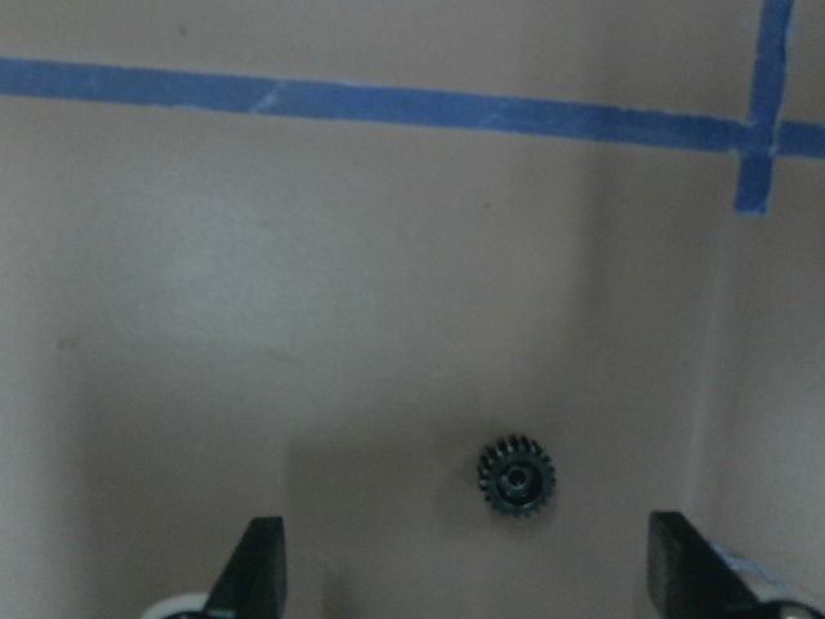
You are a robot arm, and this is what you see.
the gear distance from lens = 17 centimetres
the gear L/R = Right
